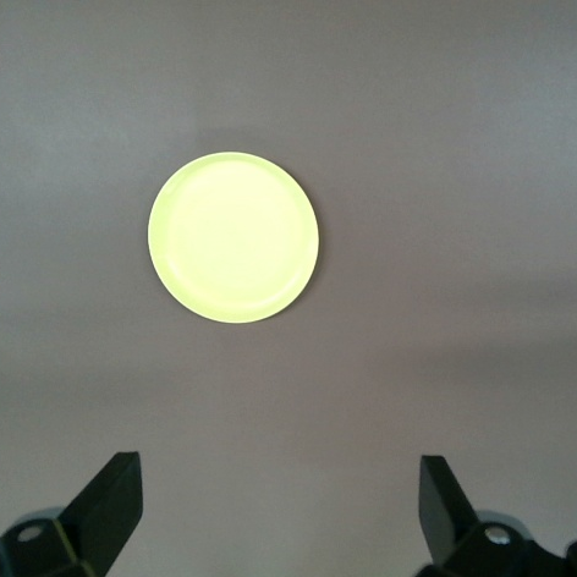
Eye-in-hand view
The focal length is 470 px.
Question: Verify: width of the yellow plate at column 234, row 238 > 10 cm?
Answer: Yes.

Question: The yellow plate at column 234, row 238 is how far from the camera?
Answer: Approximately 52 cm.

